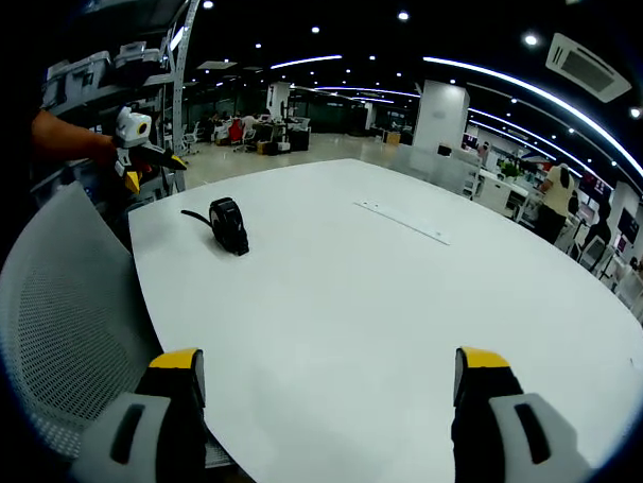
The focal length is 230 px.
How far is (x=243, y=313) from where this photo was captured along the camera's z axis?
0.284 metres

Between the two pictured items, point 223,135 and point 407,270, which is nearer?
point 407,270

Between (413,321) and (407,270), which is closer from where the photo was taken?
(413,321)

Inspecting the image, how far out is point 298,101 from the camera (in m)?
5.496

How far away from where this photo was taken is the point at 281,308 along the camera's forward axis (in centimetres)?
30.0

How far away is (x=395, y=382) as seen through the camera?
0.213 meters

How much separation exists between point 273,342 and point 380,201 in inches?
22.56

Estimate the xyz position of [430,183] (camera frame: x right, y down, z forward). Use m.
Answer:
(0.590, -0.323, 1.096)

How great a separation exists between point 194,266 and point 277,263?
5.98 inches

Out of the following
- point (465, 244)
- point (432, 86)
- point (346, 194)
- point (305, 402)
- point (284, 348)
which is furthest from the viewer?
point (432, 86)

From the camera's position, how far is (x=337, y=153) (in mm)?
4734

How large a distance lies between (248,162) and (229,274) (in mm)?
4173

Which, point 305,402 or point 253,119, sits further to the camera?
point 253,119

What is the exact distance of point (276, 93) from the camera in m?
5.347

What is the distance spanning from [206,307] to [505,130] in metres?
7.496

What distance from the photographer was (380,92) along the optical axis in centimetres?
517.9

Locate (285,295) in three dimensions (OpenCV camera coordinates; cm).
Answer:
(-5.3, 8.0, 32.3)

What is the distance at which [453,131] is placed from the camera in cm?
462.3

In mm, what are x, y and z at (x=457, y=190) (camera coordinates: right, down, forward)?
(714, -274, 1005)

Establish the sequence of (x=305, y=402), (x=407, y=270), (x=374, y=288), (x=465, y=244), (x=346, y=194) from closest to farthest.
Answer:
(x=305, y=402)
(x=374, y=288)
(x=407, y=270)
(x=465, y=244)
(x=346, y=194)

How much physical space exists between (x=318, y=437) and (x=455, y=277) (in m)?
0.381

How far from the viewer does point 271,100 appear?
17.729ft

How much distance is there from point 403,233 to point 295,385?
43.8 cm
